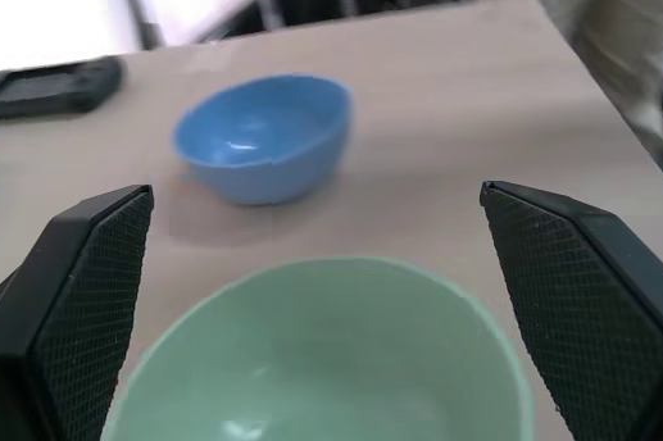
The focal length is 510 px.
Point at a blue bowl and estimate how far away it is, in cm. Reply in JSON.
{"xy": [262, 141], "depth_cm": 42.7}
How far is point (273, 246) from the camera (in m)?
0.328
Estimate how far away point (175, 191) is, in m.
0.408
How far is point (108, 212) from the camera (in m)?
0.082
